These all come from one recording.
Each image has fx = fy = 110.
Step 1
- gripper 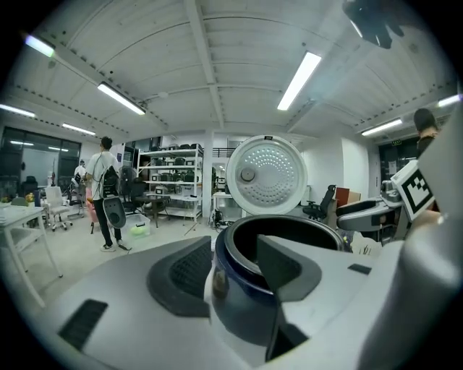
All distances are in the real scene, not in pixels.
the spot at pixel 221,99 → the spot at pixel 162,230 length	3.06 meters
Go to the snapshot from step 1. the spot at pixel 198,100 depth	2.03 meters
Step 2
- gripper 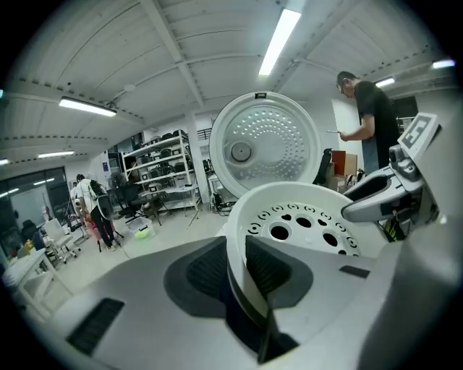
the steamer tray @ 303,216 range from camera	0.15 meters
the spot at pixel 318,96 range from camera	2.12 meters
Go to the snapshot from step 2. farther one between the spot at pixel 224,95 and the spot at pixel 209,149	The spot at pixel 224,95
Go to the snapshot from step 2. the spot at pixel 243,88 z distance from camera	2.22 meters
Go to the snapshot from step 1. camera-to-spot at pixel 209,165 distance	3.04 meters
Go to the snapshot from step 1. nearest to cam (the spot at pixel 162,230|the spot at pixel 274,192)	The spot at pixel 274,192
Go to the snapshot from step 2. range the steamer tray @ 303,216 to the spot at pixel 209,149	0.22 meters
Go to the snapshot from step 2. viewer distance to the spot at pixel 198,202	2.75 meters
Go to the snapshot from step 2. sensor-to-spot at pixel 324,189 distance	0.15 meters
